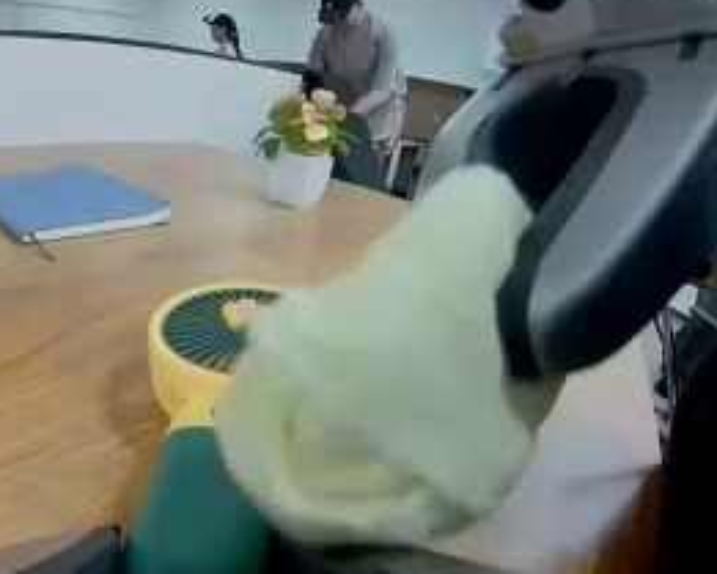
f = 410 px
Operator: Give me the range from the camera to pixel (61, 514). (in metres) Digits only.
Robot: 0.094
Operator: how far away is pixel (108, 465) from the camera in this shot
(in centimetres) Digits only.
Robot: 11.8
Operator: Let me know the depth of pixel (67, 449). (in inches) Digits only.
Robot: 4.6
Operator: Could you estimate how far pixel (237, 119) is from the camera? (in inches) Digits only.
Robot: 45.7
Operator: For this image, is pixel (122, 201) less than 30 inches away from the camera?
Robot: yes
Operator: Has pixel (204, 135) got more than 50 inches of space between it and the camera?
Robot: no
